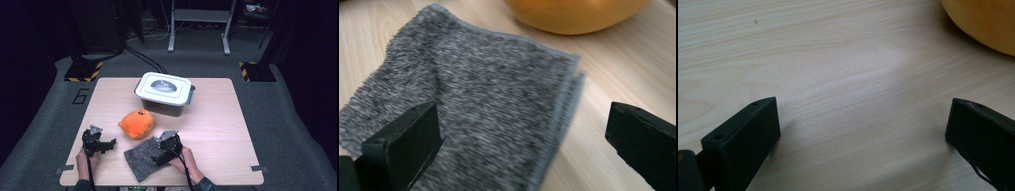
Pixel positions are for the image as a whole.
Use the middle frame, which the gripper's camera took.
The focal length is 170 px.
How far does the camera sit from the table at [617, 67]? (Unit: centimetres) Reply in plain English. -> The distance between the lens and the table at [617, 67] is 15.5 centimetres.
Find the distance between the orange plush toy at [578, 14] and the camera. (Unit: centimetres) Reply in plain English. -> The depth of the orange plush toy at [578, 14] is 13.4 centimetres.
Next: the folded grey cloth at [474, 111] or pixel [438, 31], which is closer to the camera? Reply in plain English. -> From the camera's viewpoint, the closer of the folded grey cloth at [474, 111] and pixel [438, 31] is the folded grey cloth at [474, 111].
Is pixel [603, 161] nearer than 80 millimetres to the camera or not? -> no
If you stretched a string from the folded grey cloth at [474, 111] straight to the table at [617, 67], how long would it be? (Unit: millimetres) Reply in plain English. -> The table at [617, 67] lies at a distance from the folded grey cloth at [474, 111] of about 132 millimetres.
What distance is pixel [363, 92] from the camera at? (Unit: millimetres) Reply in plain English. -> The camera is separated from pixel [363, 92] by 148 millimetres.
